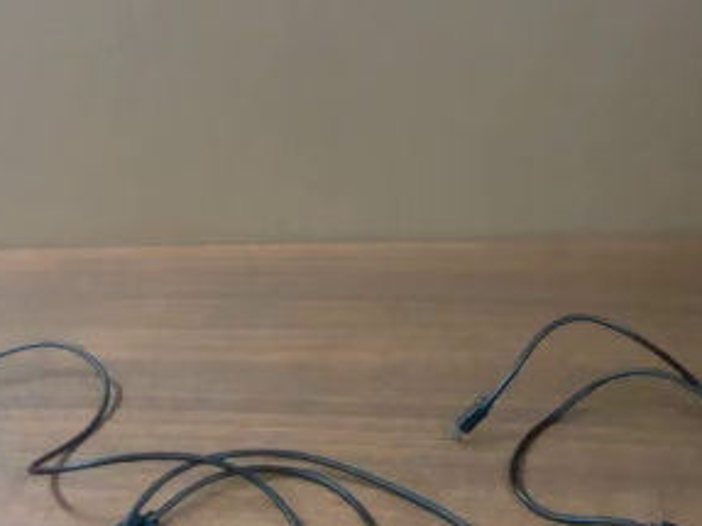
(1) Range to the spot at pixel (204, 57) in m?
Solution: 0.59 m
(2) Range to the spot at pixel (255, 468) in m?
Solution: 0.40 m
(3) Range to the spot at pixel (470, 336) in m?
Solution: 0.49 m
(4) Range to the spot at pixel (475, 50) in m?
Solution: 0.56 m
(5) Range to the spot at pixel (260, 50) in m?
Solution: 0.58 m
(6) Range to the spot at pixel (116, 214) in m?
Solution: 0.66 m
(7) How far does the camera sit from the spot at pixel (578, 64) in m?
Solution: 0.55 m
